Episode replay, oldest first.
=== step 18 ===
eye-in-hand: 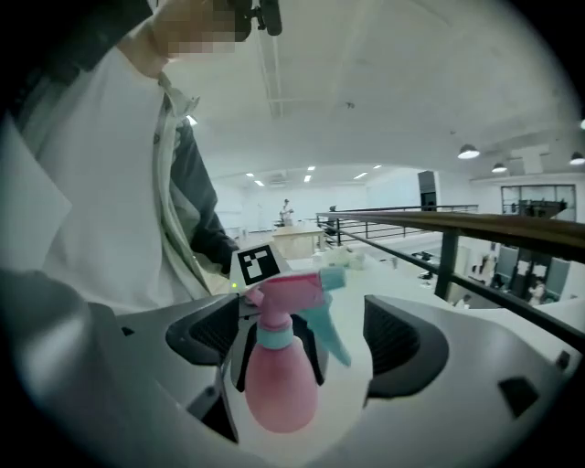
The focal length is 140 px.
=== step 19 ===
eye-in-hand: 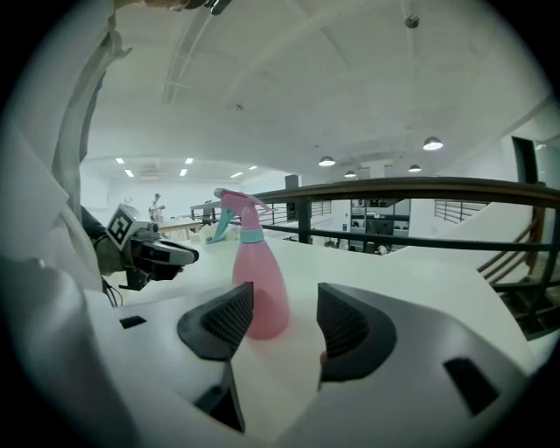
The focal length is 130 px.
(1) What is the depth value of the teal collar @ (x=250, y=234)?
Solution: Roughly 4.9 inches
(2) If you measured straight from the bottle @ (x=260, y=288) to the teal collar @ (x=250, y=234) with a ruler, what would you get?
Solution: Roughly 2.0 inches
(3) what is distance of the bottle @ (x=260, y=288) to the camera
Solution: Roughly 4.4 inches
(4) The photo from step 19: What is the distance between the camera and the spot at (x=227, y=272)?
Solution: Roughly 12.9 inches
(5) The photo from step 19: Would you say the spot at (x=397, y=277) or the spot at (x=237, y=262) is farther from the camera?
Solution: The spot at (x=397, y=277)
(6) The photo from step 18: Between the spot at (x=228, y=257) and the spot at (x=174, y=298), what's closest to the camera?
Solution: The spot at (x=174, y=298)
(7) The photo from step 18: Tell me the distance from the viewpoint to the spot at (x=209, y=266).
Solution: Roughly 13.4 inches
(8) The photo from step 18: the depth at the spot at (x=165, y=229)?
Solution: Roughly 7.3 inches
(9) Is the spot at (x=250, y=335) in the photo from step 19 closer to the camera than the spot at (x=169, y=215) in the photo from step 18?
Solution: Yes
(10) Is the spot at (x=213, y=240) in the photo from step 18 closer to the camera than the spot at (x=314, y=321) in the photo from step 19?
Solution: No
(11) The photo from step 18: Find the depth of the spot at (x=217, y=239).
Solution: Roughly 12.9 inches
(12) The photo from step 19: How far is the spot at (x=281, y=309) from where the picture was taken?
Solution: Roughly 5.0 inches
